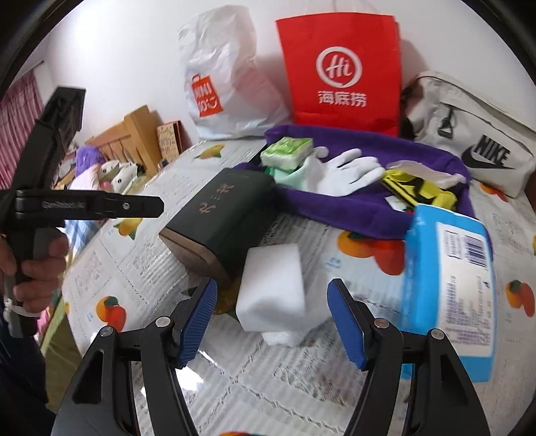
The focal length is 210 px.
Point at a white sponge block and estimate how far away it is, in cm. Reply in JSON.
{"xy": [270, 303], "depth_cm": 14.2}
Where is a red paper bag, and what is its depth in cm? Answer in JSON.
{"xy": [341, 58], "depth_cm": 26.0}
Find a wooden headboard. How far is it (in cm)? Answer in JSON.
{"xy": [133, 140], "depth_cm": 79.1}
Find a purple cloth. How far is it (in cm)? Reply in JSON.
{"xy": [363, 212], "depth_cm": 20.2}
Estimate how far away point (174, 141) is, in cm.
74.5
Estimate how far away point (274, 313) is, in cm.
14.1
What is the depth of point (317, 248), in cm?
22.2
